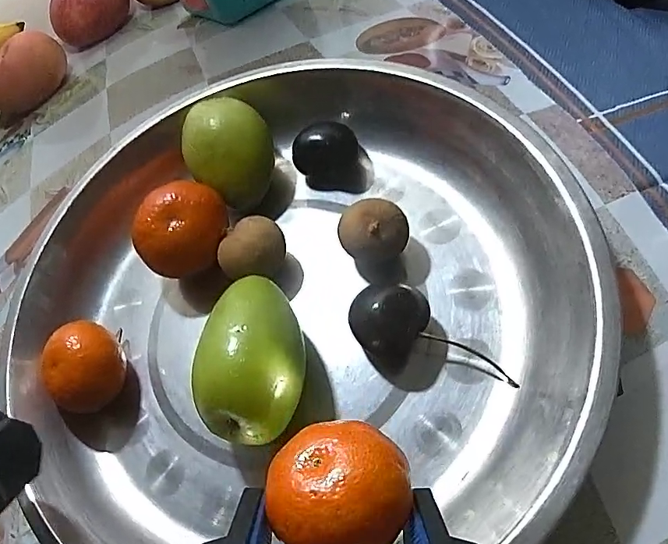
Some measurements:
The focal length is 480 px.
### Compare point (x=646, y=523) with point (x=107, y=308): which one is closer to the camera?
Point (x=646, y=523)

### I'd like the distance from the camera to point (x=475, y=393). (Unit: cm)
Approx. 15.3cm

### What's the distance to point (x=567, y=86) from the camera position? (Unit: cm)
Approx. 22.0cm

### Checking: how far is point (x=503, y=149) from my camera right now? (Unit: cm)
Approx. 17.2cm

